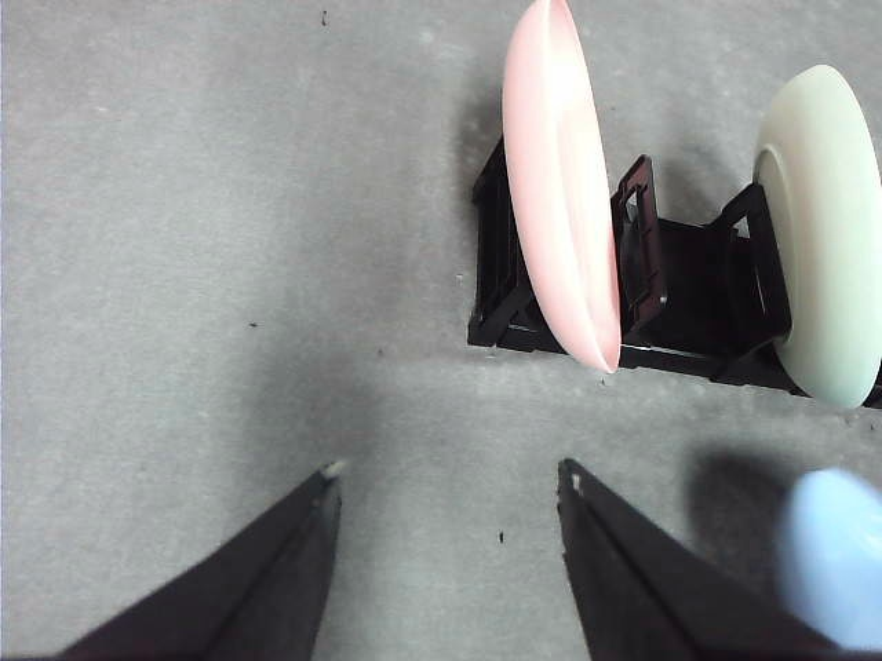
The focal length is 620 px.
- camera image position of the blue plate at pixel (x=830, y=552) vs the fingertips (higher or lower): lower
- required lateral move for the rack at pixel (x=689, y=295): right
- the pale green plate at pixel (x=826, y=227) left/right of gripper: right
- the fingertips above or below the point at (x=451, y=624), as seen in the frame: above
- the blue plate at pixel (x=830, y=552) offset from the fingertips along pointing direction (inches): 6.6
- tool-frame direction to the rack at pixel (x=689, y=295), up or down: down
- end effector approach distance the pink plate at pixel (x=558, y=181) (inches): 5.9
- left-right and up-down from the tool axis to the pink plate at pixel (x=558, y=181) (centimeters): 4.2 to the right and 4.0 up
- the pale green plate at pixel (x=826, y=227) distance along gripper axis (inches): 7.5
